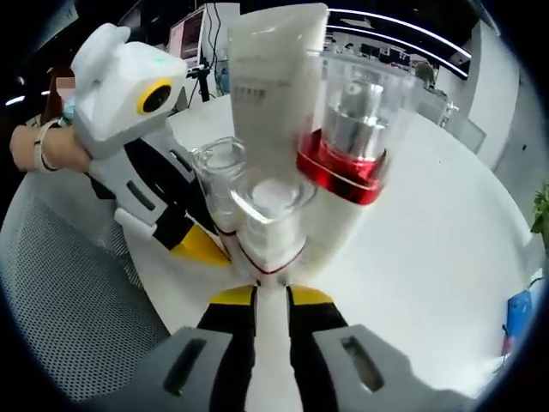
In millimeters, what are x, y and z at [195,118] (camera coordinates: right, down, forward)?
(-209, -234, 414)

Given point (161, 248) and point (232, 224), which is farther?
point (161, 248)

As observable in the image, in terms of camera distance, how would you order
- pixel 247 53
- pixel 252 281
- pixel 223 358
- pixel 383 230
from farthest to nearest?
pixel 383 230
pixel 252 281
pixel 247 53
pixel 223 358

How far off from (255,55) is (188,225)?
0.11 m

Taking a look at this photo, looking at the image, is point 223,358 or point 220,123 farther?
point 220,123

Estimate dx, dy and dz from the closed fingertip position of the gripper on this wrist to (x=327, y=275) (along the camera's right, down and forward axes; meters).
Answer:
(0.040, 0.010, 0.030)

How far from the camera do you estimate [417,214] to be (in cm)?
20.3

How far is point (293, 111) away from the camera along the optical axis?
0.224 ft

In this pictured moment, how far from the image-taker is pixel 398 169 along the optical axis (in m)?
0.27

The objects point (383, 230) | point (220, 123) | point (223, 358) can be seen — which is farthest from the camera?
point (220, 123)

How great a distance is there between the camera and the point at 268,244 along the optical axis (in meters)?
0.08

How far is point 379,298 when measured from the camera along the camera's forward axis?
0.450ft

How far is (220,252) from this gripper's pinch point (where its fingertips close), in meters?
0.06

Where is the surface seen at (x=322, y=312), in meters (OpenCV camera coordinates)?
(0.026, 0.055, 0.080)

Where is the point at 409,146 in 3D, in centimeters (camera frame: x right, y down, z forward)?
(34.4, -15.0, 34.1)

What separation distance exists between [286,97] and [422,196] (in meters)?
0.29

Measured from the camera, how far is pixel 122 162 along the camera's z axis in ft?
0.29

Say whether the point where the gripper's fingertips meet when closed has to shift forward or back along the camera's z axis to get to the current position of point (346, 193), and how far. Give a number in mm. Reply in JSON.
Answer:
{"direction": "back", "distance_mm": 65}

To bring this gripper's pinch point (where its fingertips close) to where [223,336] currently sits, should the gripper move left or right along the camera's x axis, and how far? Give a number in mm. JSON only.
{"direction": "left", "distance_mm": 30}

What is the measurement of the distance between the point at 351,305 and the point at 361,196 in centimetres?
12.7

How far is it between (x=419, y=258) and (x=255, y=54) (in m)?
0.25

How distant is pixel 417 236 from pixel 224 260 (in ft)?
0.76

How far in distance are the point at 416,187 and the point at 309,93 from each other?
296 millimetres

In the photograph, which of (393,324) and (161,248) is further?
(161,248)

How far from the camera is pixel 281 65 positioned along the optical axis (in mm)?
58

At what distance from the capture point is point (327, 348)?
49 mm

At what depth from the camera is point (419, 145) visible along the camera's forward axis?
0.35m
